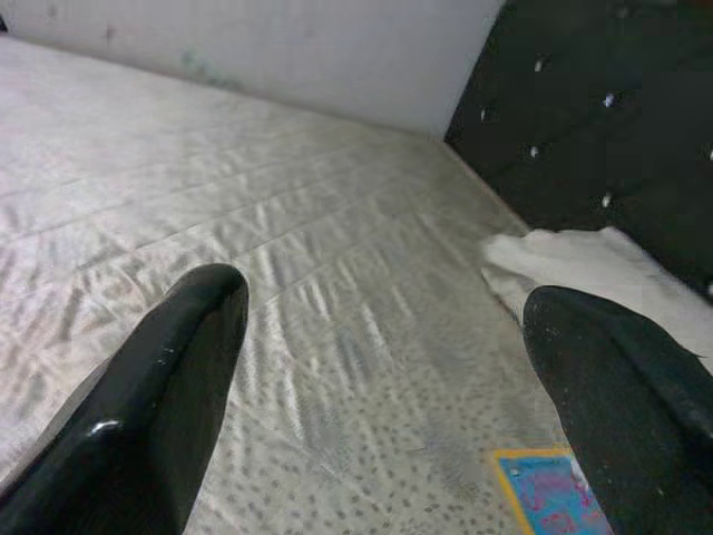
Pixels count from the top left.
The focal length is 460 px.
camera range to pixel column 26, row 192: 63.9 cm
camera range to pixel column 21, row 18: 103.8 cm
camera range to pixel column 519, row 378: 68.1 cm
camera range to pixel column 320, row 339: 59.6 cm
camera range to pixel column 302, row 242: 76.5 cm
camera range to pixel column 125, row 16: 108.8 cm
